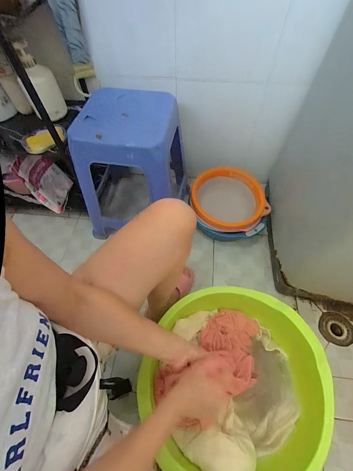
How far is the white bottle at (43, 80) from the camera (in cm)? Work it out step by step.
Opposite edges: (13, 41), (59, 120)
True span: about 26.4 cm
Apparent span = sqrt((59 - 13)^2 + (120 - 41)^2) = 91 px
Focal length: about 230 px
Distance = focal length * true span / apparent span = 230 * 26.4 / 91 = 66.7 cm
